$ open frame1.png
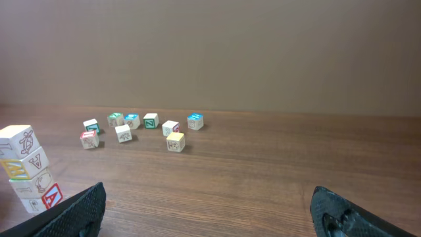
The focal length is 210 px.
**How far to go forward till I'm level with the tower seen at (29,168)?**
136 millimetres

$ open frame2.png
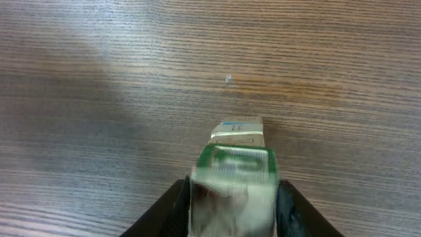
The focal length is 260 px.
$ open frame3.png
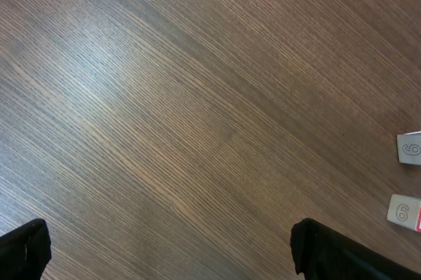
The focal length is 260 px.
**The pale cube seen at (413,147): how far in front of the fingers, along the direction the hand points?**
156 millimetres

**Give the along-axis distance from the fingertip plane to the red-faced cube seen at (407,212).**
128 millimetres

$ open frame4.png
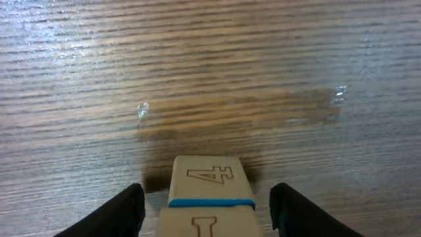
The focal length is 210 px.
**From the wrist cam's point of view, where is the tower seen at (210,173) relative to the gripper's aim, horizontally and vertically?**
1 millimetre to the right, then 14 millimetres up

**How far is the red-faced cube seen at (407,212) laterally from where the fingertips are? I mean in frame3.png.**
234 millimetres to the right

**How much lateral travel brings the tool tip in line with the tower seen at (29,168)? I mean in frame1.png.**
219 millimetres to the left

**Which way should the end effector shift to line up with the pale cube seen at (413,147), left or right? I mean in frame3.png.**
Right

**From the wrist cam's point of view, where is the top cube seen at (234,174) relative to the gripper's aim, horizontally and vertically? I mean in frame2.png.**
1 millimetre to the right, then 8 millimetres up

